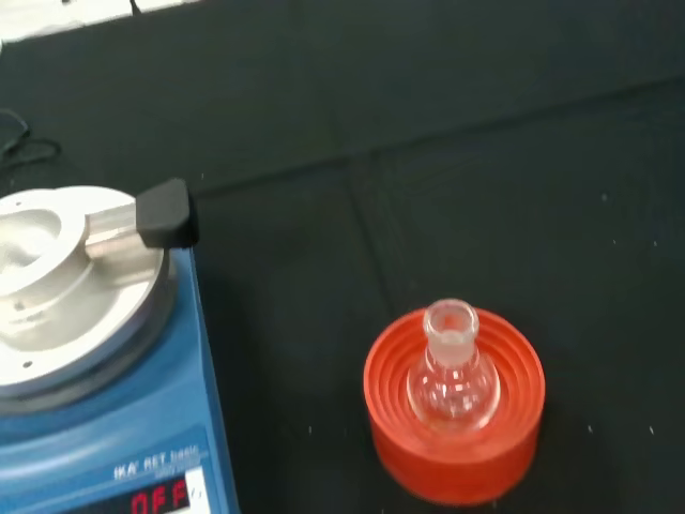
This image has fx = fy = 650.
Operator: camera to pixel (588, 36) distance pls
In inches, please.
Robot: The distance between the lens and pixel (588, 36) is 25.0 in.
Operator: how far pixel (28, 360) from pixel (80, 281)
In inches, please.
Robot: Pixel (28, 360) and pixel (80, 281) are 1.9 in apart.
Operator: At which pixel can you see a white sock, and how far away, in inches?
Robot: I can't spot any white sock.
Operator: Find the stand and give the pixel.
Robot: (458, 455)
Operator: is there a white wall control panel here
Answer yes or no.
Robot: no
